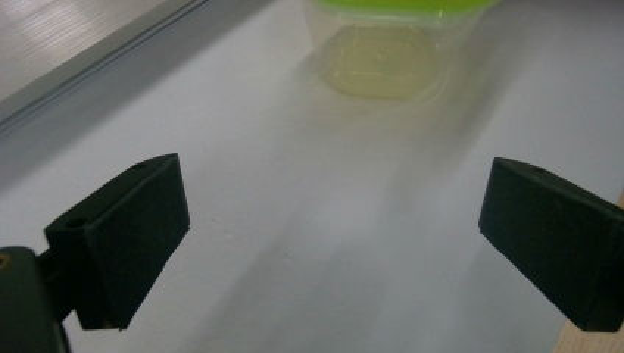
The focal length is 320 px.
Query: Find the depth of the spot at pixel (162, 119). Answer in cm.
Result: Close to 17.7 cm.
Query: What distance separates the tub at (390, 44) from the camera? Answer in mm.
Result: I'd estimate 200 mm.
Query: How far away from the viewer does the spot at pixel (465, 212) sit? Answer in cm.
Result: Roughly 14.0 cm.
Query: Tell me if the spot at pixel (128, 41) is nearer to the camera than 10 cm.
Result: No
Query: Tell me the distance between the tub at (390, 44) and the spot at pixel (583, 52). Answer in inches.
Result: Straight line: 4.5 in.
